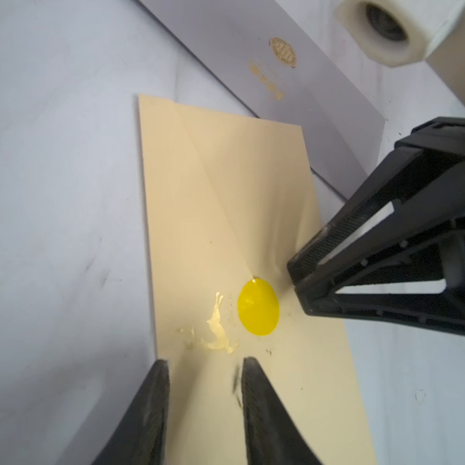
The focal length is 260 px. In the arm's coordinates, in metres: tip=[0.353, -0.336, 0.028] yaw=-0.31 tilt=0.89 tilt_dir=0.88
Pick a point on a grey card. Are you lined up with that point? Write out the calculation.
Grey card: at (242, 59)
Where the gripper would land if it went straight down: (191, 367)
Offset right in the picture ≈ 0.032 m
Offset up in the picture ≈ 0.172 m
Picture right, in the arm's axes = (cos(yaw), sin(yaw)) = (cos(-0.31), sin(-0.31)) = (0.952, -0.305)
Picture up, in the arm's axes = (-sin(yaw), cos(yaw)) = (0.305, 0.952)
Move = offset right × picture right + offset up × picture up = 0.032 × (0.952, -0.305) + 0.172 × (0.305, 0.952) = (0.083, 0.154) m
Goal = tip + move = (0.353, -0.336) + (0.083, 0.154) = (0.436, -0.182) m
Length of the move = √(0.083² + 0.154²) = 0.175 m
Lined up (within 0.02 m)? 0.175 ≥ 0.02, so no
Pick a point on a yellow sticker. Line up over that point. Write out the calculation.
Yellow sticker: at (258, 307)
Where the gripper would land if it went straight down: (191, 367)
Offset right in the picture ≈ 0.036 m
Offset up in the picture ≈ 0.023 m
Picture right, in the arm's axes = (cos(yaw), sin(yaw)) = (cos(-0.31), sin(-0.31)) = (0.952, -0.305)
Picture up, in the arm's axes = (-sin(yaw), cos(yaw)) = (0.305, 0.952)
Move = offset right × picture right + offset up × picture up = 0.036 × (0.952, -0.305) + 0.023 × (0.305, 0.952) = (0.041, 0.011) m
Goal = tip + move = (0.353, -0.336) + (0.041, 0.011) = (0.394, -0.325) m
Length of the move = √(0.041² + 0.011²) = 0.042 m
Lined up already (within 0.02 m)? 0.042 ≥ 0.02, so no
